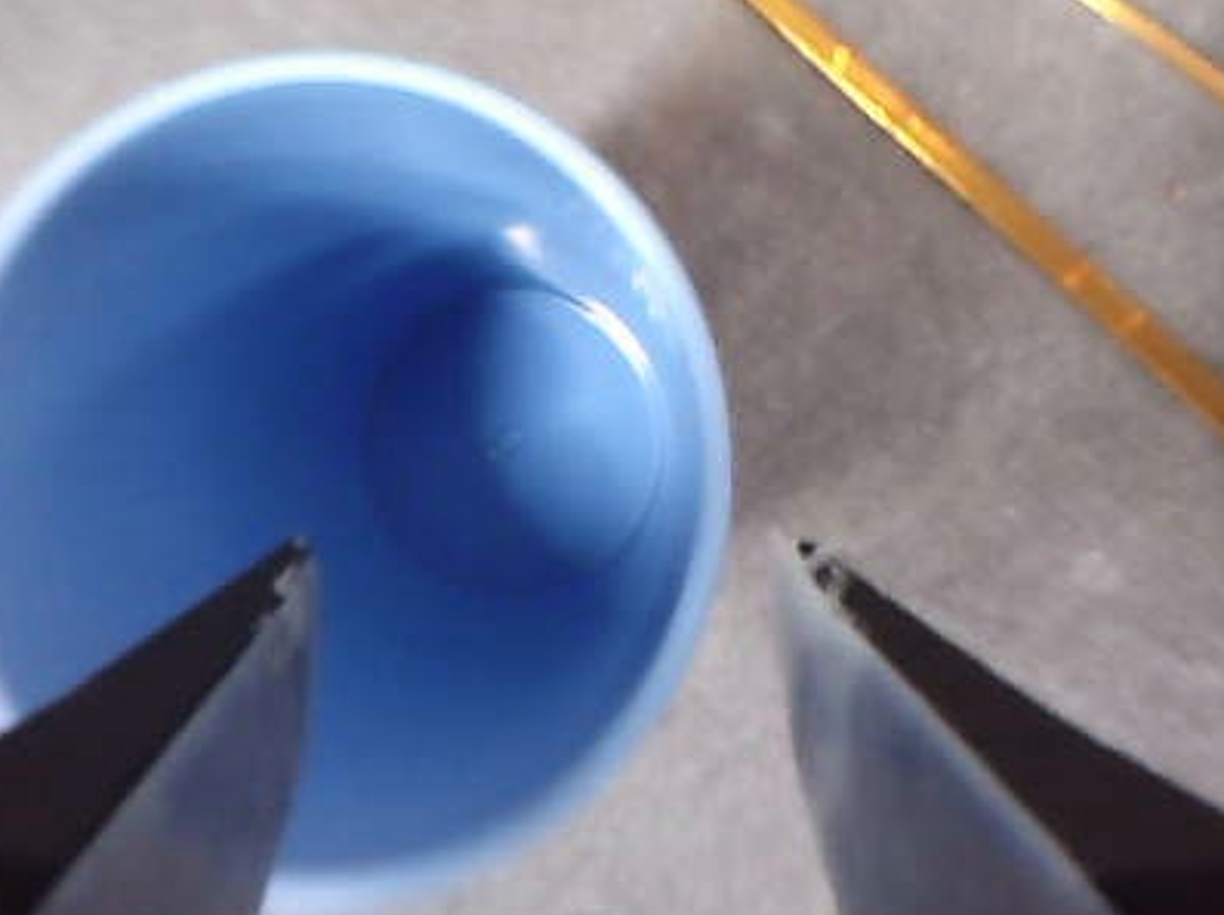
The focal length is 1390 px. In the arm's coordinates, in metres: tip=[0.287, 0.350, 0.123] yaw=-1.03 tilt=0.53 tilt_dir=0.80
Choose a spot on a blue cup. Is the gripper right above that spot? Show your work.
Blue cup: at (322, 297)
Going straight down, the gripper lands at: (646, 548)
Gap right in the picture ≈ -0.046 m
Gap up in the picture ≈ 0.037 m
Picture right, in the arm's axes = (cos(yaw), sin(yaw)) = (cos(-1.03), sin(-1.03)) = (0.515, -0.857)
Picture up, in the arm's axes = (-sin(yaw), cos(yaw)) = (0.857, 0.515)
Move = gap right * picture right + gap up * picture up = -0.046 * (0.515, -0.857) + 0.037 * (0.857, 0.515) = (0.008, 0.058) m
Goal = tip + move = (0.287, 0.350) + (0.008, 0.058) = (0.295, 0.408) m
Length of the move = sqrt(0.008^2 + 0.058^2) = 0.059 m
Lined up (within 0.02 m)? 0.059 >= 0.02, so no
